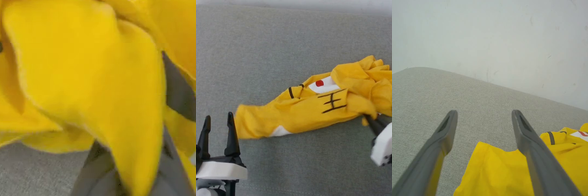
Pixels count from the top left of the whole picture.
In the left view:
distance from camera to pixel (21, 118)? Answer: 11 cm.
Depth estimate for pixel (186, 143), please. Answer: 11 cm.
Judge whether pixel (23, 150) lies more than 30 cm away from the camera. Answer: No.
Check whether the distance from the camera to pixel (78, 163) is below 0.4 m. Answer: Yes.
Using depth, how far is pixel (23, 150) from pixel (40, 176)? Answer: 2 cm.
